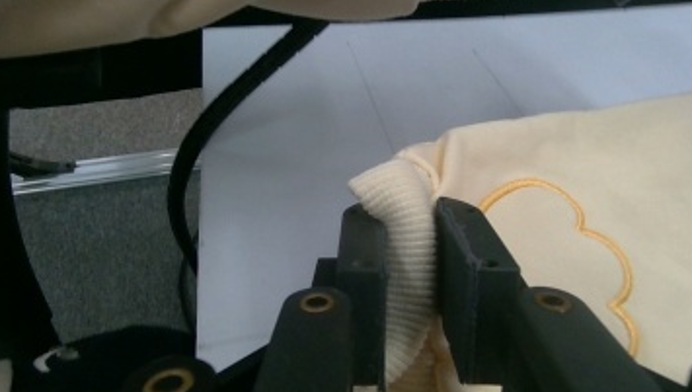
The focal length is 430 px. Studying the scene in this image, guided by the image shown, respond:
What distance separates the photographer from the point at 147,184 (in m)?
1.088

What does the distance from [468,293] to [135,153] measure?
1.231m

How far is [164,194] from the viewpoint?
1.069m

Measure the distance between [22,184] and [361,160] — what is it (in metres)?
1.134

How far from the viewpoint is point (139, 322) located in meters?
0.859

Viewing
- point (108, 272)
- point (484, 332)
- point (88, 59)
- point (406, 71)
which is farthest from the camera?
point (108, 272)

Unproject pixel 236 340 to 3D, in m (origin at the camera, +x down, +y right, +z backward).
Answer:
(0.059, -0.044, -0.172)

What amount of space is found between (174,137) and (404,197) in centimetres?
121.3

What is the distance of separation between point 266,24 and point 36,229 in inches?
36.64

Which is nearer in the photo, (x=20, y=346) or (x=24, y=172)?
(x=20, y=346)

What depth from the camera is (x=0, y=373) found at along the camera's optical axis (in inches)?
9.65

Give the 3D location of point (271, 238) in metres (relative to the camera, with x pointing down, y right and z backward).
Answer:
(0.021, -0.035, -0.206)

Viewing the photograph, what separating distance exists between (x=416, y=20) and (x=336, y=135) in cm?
16.5

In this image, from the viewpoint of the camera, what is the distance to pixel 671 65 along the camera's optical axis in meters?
0.318

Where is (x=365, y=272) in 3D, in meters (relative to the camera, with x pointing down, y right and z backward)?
(0.014, 0.004, -0.076)

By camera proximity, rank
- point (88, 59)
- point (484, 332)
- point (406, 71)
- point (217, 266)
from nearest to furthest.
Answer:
point (484, 332) < point (217, 266) < point (88, 59) < point (406, 71)

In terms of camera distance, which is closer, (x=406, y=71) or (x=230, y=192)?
(x=230, y=192)

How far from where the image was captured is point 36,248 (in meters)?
0.957

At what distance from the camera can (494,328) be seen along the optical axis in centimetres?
7.3

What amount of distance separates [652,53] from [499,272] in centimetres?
36.0

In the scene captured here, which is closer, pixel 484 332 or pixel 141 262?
pixel 484 332

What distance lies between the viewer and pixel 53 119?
123.4 cm

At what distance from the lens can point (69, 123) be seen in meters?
1.223
